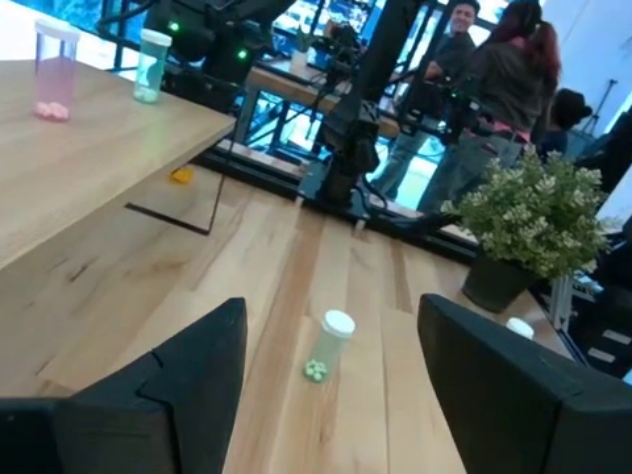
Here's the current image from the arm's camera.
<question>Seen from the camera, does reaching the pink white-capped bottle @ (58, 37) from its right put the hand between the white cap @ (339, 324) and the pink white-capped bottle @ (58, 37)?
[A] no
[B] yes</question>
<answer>B</answer>
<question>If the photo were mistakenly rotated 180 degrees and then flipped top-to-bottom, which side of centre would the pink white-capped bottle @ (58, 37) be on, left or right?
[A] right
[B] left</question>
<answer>A</answer>
